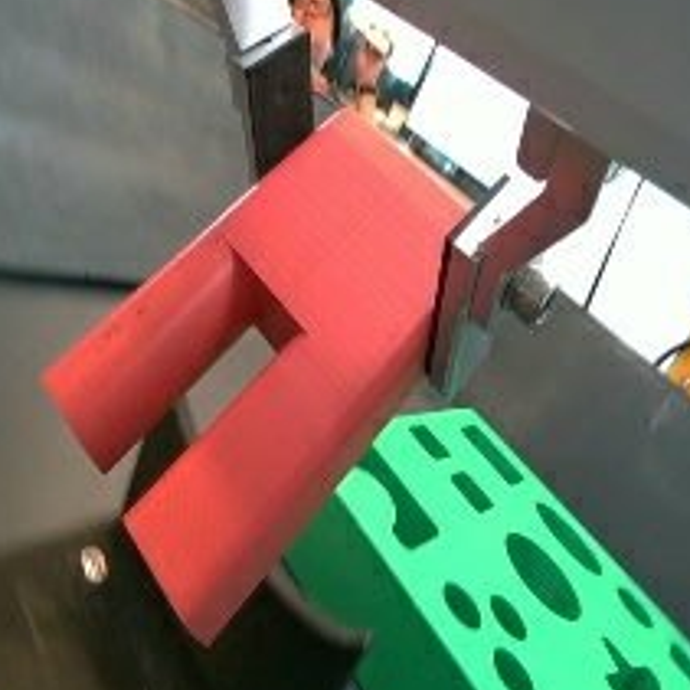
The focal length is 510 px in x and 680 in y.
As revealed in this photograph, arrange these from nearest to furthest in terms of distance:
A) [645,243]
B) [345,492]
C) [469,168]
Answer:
1. [345,492]
2. [645,243]
3. [469,168]

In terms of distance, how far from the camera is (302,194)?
0.143m

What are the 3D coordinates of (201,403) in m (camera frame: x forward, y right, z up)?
(0.341, -0.097, -0.030)

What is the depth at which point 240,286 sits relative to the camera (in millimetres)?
138

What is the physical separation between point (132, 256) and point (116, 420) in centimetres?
29.3

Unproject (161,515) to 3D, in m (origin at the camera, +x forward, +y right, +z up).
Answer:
(0.110, -0.040, -0.028)

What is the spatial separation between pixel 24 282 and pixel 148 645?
224 millimetres

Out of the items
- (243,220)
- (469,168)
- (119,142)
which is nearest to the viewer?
(243,220)

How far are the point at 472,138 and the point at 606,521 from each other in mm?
2063

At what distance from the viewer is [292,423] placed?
0.118 metres

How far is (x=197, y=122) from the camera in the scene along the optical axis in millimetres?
474

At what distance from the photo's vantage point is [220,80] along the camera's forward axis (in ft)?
1.664

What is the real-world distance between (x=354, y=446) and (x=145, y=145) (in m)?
0.366

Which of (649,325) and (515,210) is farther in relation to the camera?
(649,325)

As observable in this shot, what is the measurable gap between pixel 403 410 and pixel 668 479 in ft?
0.832

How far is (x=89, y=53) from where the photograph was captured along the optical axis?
15.42 inches

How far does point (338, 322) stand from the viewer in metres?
0.127

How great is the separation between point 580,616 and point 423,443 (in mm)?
131

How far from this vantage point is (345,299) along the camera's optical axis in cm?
13.0

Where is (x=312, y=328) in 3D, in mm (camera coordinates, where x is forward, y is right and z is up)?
(127, -8, 3)

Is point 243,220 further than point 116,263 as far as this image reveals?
No

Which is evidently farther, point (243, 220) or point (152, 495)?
point (243, 220)

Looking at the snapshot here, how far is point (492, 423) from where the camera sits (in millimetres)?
570
